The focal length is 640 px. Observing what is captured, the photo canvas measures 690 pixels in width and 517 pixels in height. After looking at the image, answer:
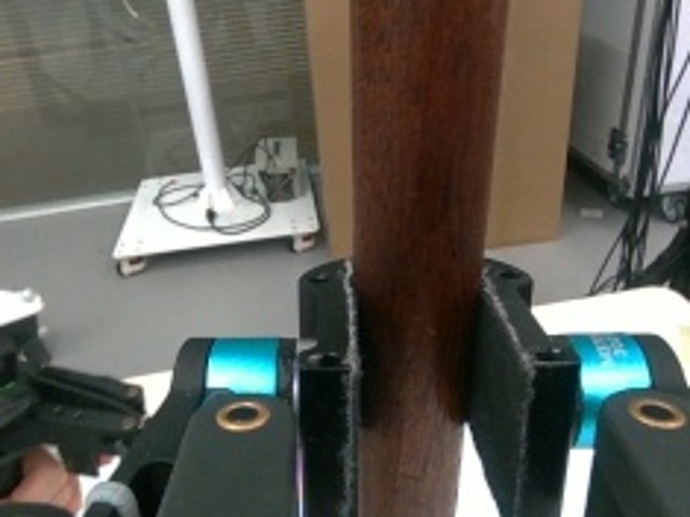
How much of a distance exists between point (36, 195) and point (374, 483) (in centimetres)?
304.3

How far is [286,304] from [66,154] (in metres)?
1.400

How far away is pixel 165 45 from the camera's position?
2589mm

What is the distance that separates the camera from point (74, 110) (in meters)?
2.660

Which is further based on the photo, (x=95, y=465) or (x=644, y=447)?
(x=95, y=465)

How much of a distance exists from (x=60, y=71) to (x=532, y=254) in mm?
1973

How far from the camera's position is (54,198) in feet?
9.253

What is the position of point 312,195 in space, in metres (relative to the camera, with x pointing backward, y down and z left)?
(-2.466, -0.240, 0.123)

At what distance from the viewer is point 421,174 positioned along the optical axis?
83mm

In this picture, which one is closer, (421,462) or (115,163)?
(421,462)

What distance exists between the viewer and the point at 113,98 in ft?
8.710

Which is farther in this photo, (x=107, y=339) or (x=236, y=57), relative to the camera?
(x=236, y=57)

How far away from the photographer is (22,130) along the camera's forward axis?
267.7 cm

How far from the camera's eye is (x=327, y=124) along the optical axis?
1.959m

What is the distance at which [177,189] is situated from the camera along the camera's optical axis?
2601mm

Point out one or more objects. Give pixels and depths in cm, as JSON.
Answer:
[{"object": "dark wooden handle", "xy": [427, 204], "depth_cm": 8.4}]

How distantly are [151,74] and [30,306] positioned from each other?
2547 mm

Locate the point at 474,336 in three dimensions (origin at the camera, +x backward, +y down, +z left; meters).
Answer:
(-0.098, 0.012, -0.020)
